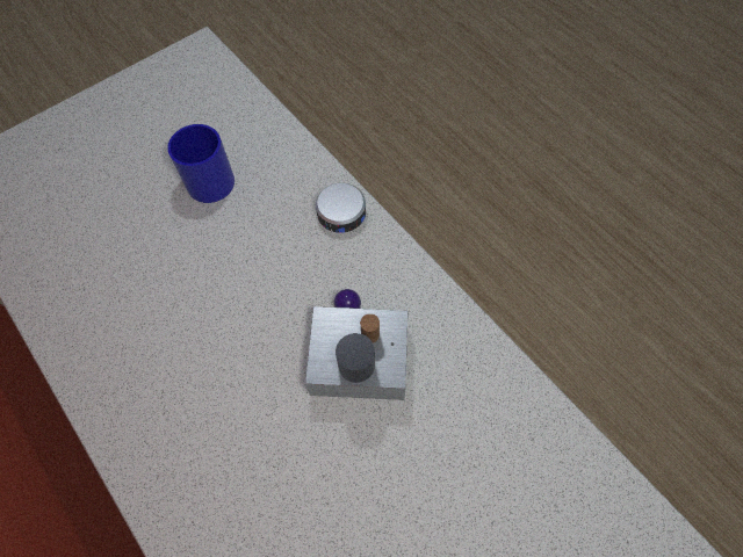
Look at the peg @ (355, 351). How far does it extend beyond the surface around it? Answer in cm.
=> 5.4
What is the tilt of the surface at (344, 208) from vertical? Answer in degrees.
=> 90
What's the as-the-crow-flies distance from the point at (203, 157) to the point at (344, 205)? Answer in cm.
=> 27.8
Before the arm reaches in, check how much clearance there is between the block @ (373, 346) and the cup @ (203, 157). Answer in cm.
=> 29.6
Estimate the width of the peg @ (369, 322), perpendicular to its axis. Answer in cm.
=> 2.7
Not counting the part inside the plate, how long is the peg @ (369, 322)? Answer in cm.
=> 4.4
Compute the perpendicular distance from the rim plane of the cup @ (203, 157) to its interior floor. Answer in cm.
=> 10.3
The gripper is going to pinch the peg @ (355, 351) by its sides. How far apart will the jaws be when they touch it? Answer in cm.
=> 5.3
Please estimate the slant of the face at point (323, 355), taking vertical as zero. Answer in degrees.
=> 90
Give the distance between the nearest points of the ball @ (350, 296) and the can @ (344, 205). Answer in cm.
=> 11.8
